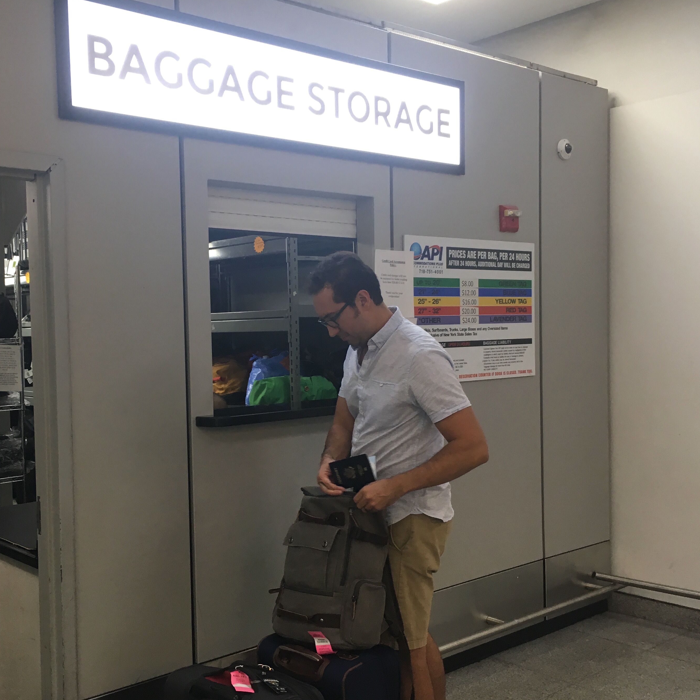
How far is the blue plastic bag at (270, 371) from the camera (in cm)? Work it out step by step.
Edges: (286, 351), (246, 396)
Real size ≈ 22.8 cm
Size in pixels = √((286 - 246)² + (396 - 351)²) = 60 px
Focal length ≈ 770 px
Distance = focal length × real size / size in pixels = 770 × 22.8 / 60 = 292.6 cm
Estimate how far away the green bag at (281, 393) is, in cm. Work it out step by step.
Edges: (246, 399), (337, 390)
Real size ≈ 33.4 cm
Size in pixels = √((337 - 246)² + (399 - 390)²) = 91 px
Distance = focal length × real size / size in pixels = 770 × 33.4 / 91 = 282.6 cm
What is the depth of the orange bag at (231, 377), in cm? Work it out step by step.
Edges: (212, 372), (249, 372)
Real size ≈ 14.3 cm
Size in pixels = 249 - 212 = 37 px
Distance = focal length × real size / size in pixels = 770 × 14.3 / 37 = 297.6 cm
